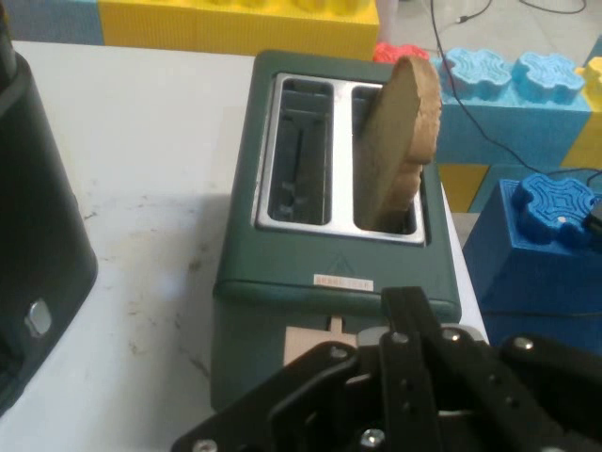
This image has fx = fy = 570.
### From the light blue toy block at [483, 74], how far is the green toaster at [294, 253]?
Estimated: 93.0 cm.

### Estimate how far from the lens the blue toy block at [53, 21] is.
That's 91.4 cm.

